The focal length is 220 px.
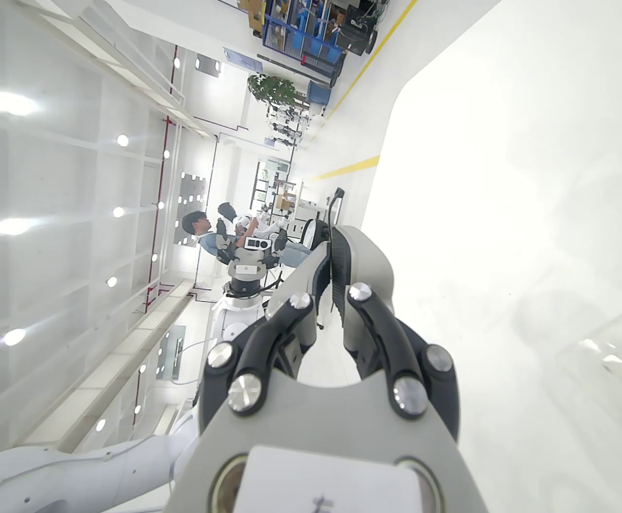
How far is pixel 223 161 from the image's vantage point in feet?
21.89

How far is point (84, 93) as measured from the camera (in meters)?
3.76

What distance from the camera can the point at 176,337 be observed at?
6046 millimetres

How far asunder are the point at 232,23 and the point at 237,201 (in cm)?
417.3

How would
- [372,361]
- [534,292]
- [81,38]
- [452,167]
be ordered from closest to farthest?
[372,361] → [534,292] → [452,167] → [81,38]

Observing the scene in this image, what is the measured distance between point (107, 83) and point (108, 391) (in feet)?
19.41

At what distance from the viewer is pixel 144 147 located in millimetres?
5269

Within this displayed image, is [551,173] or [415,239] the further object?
[415,239]

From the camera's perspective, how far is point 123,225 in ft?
16.25

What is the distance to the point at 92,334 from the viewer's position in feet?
14.65

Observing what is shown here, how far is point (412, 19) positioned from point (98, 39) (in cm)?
486.8

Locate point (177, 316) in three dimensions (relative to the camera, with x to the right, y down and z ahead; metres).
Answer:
(-4.217, 2.130, 5.976)

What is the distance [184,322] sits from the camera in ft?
20.37

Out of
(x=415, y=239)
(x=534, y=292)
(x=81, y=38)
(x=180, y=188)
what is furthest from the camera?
(x=180, y=188)

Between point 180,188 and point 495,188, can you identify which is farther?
point 180,188

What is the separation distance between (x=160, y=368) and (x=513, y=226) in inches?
321.24

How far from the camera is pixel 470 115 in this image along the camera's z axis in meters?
0.30

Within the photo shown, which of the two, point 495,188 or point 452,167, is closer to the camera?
point 495,188

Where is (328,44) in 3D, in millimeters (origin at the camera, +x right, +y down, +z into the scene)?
(-27, -3554, 3938)

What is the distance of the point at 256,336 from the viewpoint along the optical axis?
73 millimetres

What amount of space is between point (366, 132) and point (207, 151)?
19.675 ft

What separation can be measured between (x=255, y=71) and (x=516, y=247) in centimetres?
596.0

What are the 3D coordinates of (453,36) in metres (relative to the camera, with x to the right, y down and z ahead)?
(0.779, -1.281, 1.363)
